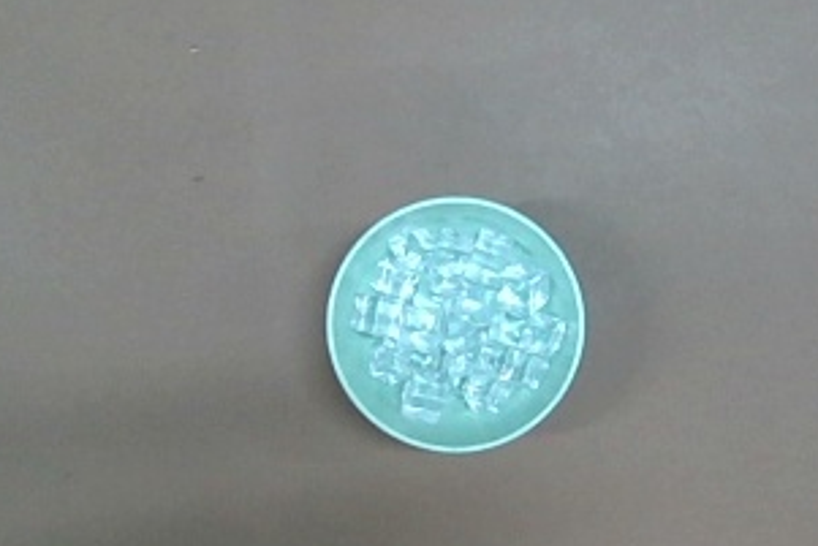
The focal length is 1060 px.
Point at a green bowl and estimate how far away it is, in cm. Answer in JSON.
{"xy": [463, 427], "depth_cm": 57.6}
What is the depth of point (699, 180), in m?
0.60
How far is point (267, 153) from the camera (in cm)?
58.7
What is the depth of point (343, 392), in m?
0.60
